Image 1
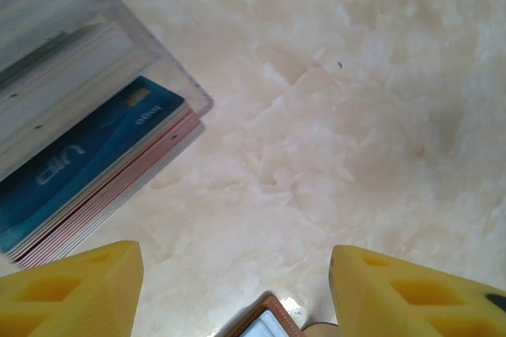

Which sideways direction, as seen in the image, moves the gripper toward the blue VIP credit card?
Left.
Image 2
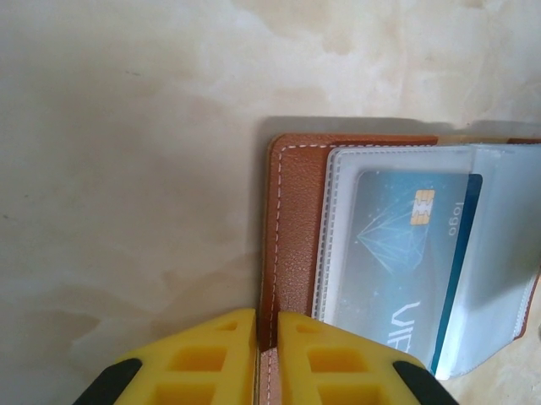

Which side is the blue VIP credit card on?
Right.
